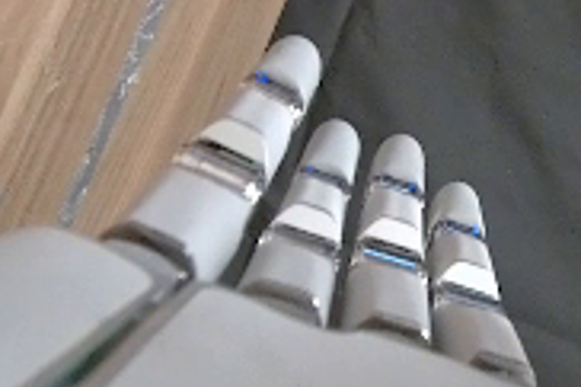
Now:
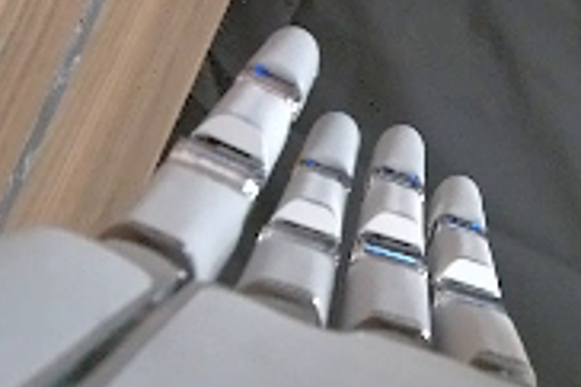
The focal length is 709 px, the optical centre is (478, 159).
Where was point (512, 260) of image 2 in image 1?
[549, 355]
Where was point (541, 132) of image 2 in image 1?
[572, 216]
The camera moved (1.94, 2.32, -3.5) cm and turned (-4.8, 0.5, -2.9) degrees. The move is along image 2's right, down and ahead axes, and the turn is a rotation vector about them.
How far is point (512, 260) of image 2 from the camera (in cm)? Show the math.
In image 1: (549, 355)
Lens distortion: small, but non-square pixels can throw off triangulation
Estimated depth ≈ 70.7 cm
